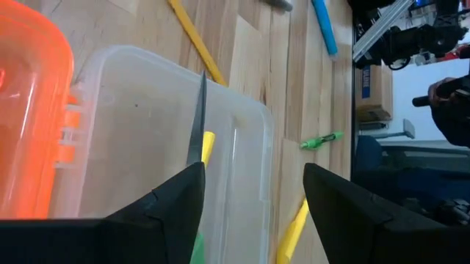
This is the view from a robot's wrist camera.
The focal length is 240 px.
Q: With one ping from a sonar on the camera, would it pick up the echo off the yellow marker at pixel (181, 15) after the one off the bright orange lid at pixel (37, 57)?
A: yes
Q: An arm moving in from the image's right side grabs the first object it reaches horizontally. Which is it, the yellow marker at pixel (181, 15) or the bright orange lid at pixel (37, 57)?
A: the yellow marker
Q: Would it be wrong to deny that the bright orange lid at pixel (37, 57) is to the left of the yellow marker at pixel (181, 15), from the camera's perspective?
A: yes
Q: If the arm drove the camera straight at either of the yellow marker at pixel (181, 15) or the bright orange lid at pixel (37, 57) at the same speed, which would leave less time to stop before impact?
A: the bright orange lid
